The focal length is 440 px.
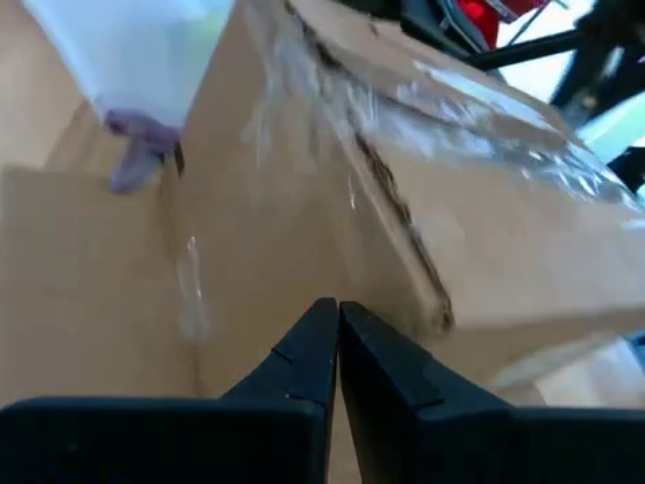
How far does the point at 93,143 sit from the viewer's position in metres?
0.236

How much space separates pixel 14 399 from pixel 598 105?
0.423 metres

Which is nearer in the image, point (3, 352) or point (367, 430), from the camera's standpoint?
point (367, 430)

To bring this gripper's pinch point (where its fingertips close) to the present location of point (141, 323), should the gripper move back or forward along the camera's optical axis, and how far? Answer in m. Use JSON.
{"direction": "forward", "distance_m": 0.080}

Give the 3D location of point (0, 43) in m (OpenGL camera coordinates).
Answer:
(-0.185, 0.114, -0.238)

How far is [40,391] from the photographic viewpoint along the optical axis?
0.496 ft

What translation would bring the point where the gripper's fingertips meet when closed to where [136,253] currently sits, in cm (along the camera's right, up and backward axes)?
(-9.6, 1.4, -10.1)

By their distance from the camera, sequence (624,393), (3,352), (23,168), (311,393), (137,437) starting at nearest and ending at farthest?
(137,437) < (311,393) < (3,352) < (23,168) < (624,393)

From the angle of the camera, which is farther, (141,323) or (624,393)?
(624,393)

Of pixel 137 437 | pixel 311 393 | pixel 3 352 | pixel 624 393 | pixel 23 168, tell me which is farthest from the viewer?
pixel 624 393

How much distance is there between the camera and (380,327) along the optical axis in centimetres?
8.7

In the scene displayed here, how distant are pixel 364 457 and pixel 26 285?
160mm

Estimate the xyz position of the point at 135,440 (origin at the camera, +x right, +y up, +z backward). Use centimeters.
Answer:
(-1.5, -1.6, -3.4)

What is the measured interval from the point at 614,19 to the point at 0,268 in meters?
0.420

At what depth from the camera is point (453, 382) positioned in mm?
66

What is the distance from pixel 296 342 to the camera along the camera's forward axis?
0.078m

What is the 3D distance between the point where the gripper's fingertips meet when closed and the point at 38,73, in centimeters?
24.4

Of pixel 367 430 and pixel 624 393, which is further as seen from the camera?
pixel 624 393

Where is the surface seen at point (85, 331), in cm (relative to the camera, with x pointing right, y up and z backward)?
(-9.8, -3.7, -17.3)

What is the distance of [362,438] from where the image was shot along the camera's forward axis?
8.2 cm

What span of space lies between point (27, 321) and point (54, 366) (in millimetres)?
21

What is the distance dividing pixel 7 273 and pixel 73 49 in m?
0.157

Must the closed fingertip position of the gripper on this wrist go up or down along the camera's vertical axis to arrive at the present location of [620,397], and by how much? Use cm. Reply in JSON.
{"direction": "down", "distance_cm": 12.6}

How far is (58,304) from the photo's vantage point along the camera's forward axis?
17.4 centimetres

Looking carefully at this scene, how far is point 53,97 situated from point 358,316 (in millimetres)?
238

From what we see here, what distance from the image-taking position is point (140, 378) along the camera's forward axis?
17.5 centimetres

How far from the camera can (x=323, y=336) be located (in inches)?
3.17
